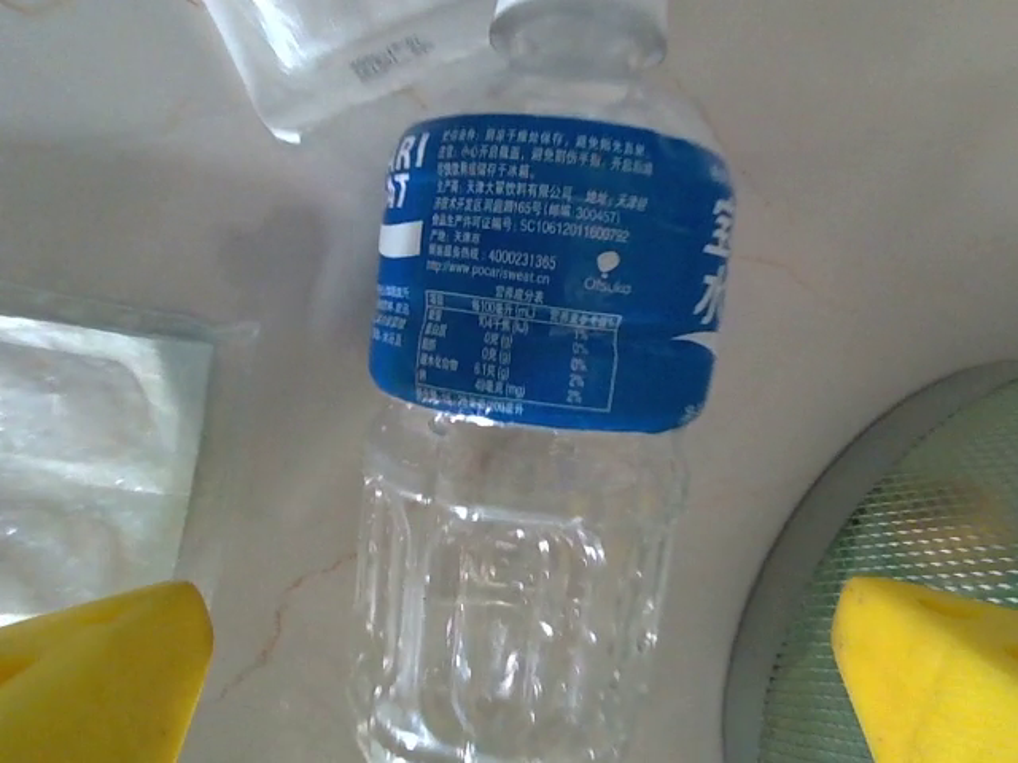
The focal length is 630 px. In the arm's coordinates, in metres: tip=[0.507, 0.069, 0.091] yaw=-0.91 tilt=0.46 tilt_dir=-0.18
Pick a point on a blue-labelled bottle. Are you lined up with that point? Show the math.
Blue-labelled bottle: pixel (557, 237)
Spot straight below the gripper: (428, 487)
Offset right in the image ≈ 0.008 m
Offset up in the image ≈ 0.056 m
Image right, in the arm's axes = (cos(yaw), sin(yaw)) = (cos(-0.91), sin(-0.91)) = (0.614, -0.790)
Image up, in the arm's axes = (-sin(yaw), cos(yaw)) = (0.790, 0.614)
Move = offset right × image right + offset up × image up = 0.008 × (0.614, -0.790) + 0.056 × (0.790, 0.614) = (0.049, 0.028) m
Target = tip + move = (0.507, 0.069) + (0.049, 0.028) = (0.556, 0.097) m
Distance to move = √(0.049² + 0.028²) = 0.056 m
Lined up (within 0.02 m)? 0.056 ≥ 0.02, so no
